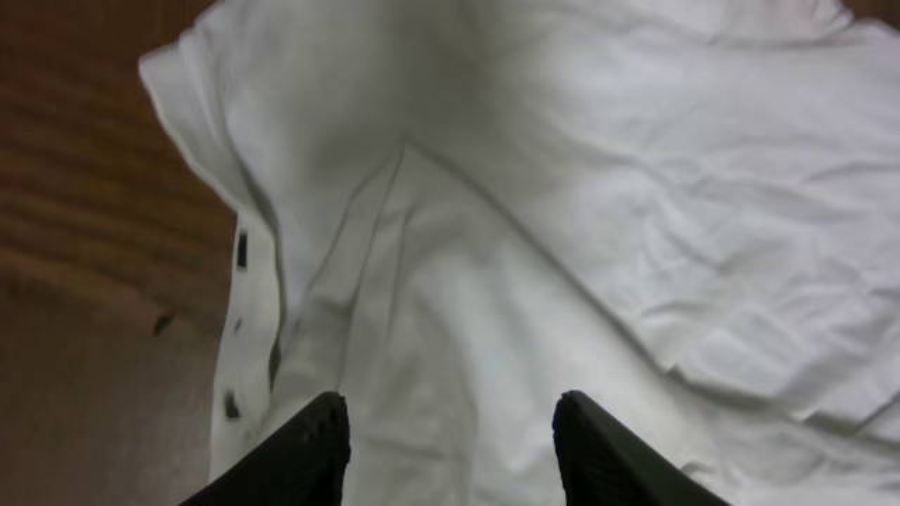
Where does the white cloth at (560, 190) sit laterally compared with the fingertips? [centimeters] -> It comes to 4.8 centimeters right.
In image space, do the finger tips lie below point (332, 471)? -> No.
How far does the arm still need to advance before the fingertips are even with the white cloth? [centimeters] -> Looks like 12.4 centimeters.
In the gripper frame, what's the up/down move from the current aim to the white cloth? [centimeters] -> Estimate: 0.8 centimeters up.
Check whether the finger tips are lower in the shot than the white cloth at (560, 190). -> Yes.
